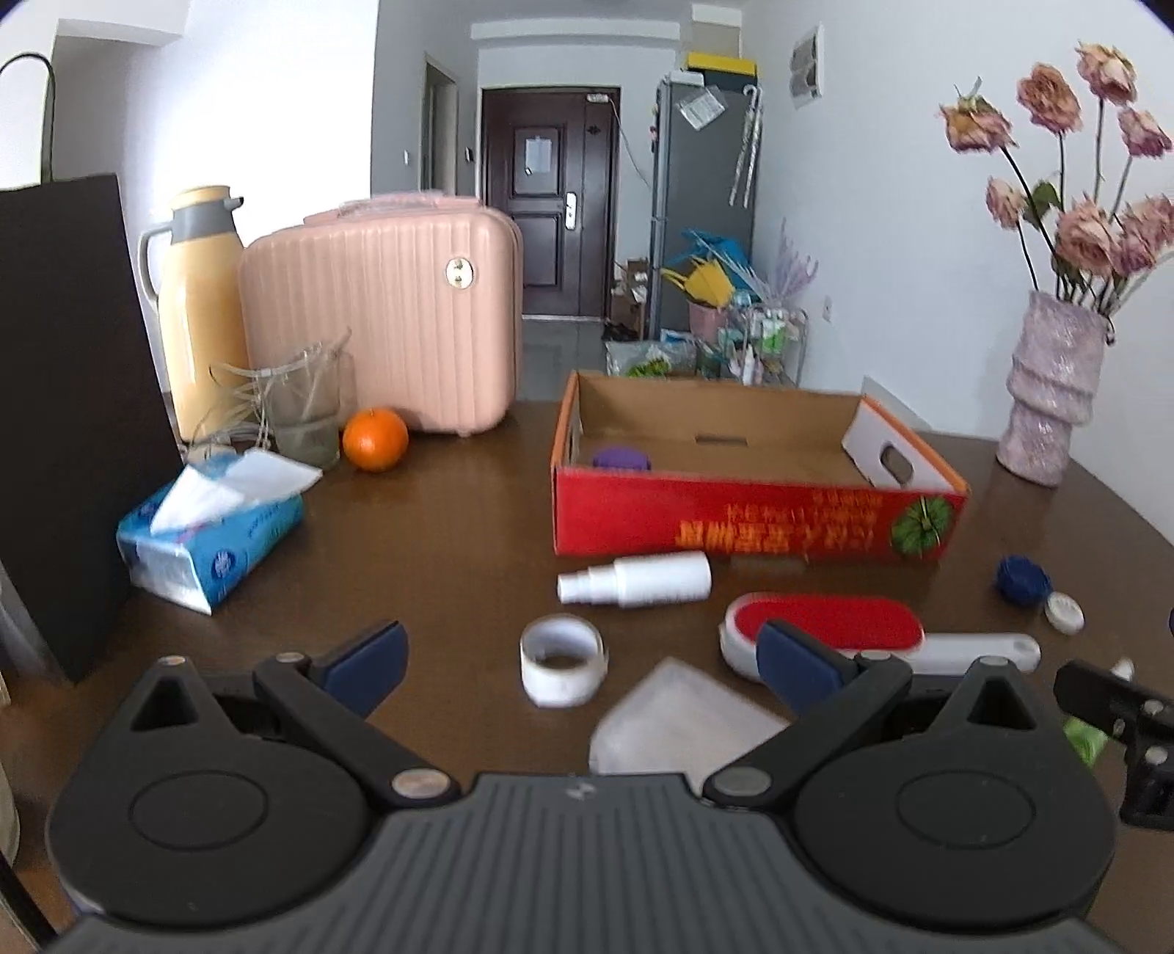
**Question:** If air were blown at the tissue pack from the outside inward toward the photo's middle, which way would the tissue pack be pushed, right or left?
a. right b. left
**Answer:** a

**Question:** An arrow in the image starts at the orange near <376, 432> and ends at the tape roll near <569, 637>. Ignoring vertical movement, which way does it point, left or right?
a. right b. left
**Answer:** a

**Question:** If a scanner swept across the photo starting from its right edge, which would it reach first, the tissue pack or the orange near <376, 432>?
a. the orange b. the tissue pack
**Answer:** a

